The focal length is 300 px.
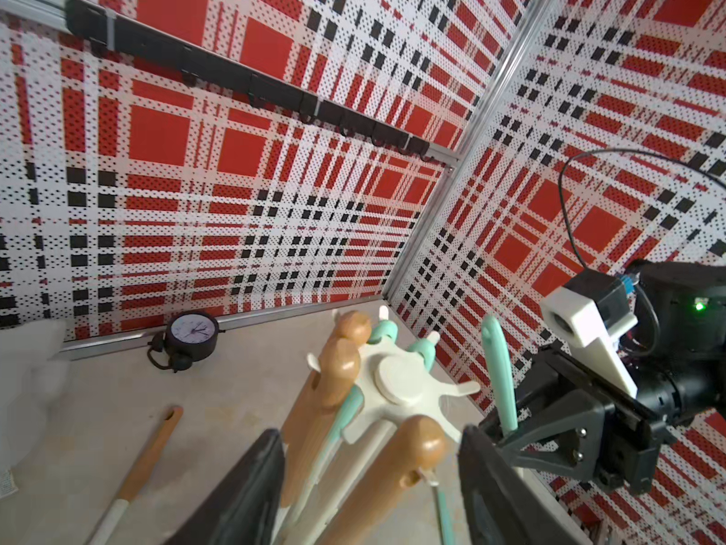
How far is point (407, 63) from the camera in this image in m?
0.576

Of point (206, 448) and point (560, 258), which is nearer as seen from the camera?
point (206, 448)

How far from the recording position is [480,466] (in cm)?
7.6

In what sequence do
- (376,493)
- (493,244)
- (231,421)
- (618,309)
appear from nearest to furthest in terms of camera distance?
(376,493) → (618,309) → (231,421) → (493,244)

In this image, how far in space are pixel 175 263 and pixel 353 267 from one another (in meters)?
0.452

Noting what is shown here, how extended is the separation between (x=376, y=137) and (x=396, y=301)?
1.879 ft

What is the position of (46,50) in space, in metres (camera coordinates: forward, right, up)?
(0.323, -0.328, 0.216)

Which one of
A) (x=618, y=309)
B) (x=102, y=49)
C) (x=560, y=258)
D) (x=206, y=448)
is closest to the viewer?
(x=618, y=309)

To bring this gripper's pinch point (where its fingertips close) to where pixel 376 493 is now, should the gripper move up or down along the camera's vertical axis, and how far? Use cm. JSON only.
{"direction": "down", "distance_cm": 4.6}

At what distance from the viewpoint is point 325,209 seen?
27.56 inches

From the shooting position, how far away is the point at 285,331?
28.25 inches

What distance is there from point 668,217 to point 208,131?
81.7 centimetres

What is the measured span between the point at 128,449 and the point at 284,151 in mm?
486

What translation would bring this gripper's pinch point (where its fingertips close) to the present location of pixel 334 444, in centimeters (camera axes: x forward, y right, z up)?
(6.6, -1.7, -3.5)

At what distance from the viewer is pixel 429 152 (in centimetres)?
72.4

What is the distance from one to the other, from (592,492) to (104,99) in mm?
1097

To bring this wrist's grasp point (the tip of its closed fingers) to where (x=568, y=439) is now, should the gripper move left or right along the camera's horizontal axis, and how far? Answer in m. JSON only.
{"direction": "right", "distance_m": 0.156}

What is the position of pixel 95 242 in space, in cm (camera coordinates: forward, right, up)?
(47.1, -40.3, 4.3)

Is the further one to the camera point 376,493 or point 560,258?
point 560,258

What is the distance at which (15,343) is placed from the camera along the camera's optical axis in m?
0.367

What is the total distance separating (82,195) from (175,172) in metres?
0.116

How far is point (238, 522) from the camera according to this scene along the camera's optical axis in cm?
6.6

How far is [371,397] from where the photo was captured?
5.86 inches

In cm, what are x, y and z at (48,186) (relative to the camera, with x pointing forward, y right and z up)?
(39.6, -39.9, 10.2)

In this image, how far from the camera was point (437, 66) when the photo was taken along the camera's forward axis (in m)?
0.619

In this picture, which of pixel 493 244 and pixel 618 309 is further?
pixel 493 244

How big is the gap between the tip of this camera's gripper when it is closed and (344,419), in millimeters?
58
